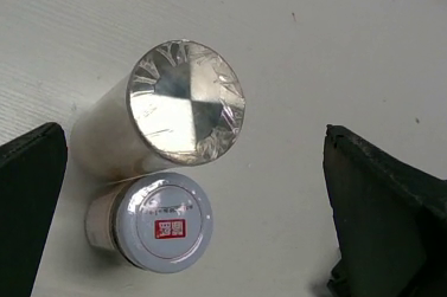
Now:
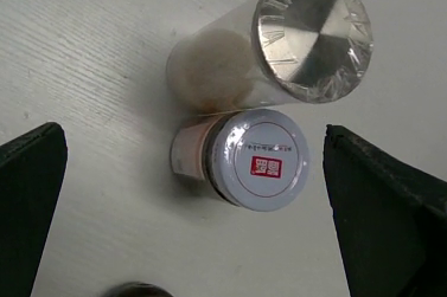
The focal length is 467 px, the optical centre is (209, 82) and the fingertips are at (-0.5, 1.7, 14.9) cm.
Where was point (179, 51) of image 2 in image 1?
[80, 125]
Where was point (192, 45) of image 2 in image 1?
[92, 117]
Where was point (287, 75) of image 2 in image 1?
[165, 144]
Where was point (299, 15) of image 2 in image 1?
[170, 86]
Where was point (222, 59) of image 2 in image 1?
[121, 128]
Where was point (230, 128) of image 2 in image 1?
[130, 196]
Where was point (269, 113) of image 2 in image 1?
[167, 175]
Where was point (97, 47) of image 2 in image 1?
out of view
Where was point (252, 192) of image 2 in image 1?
[158, 255]
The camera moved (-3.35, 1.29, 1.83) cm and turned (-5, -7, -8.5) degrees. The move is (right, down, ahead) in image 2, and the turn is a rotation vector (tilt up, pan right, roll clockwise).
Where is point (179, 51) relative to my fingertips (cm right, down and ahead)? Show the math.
In image 1: (80, 125)
Lens distortion: small
Without the rotation = (80, 125) rotated by (5, 7, 8.5) degrees = (138, 69)
Parallax in x = 138 - 179 = -41 px
Pixels from centre = 138 - 209 = -71 px
Depth = (focal length × move right - pixels from centre × move ahead) / parallax = (467 × (-3.35) - (-71) × 1.83) / (-41) = (-1564.45 - (-129.93)) / (-41) = -1434.52 / (-41) = 35.0 cm
Right of the camera = (x - centre x) × depth / focal length = (179 - 209) × 35.0 / 467 = -2.2 cm
Down from the camera = (y - centre y) × depth / focal length = (51 - 82) × 35.0 / 467 = -2.3 cm
From the fingertips = (right, down, depth) - fingertips = (-2.2, -2.3, 35.0) - (-0.5, 1.7, 14.9) = (-1.7, -4.0, 20.1) cm
Between the fingers? no
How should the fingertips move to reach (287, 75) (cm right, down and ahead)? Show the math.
In image 1: (165, 144)
Lens distortion: small
Without the rotation = (165, 144) rotated by (5, 7, 8.5) degrees = (217, 100)
Parallax in x = 217 - 287 = -70 px
Pixels from centre = 217 - 209 = 8 px
Depth = (focal length × move right - pixels from centre × move ahead) / parallax = (467 × (-3.35) - 8 × 1.83) / (-70) = (-1564.45 - 14.64) / (-70) = -1579.09 / (-70) = 22.6 cm
Right of the camera = (x - centre x) × depth / focal length = (287 - 209) × 22.6 / 467 = 3.8 cm
Down from the camera = (y - centre y) × depth / focal length = (75 - 82) × 22.6 / 467 = -0.3 cm
From the fingertips = (right, down, depth) - fingertips = (3.8, -0.3, 22.6) - (-0.5, 1.7, 14.9) = (4.3, -2.0, 7.7) cm
Between the fingers? no
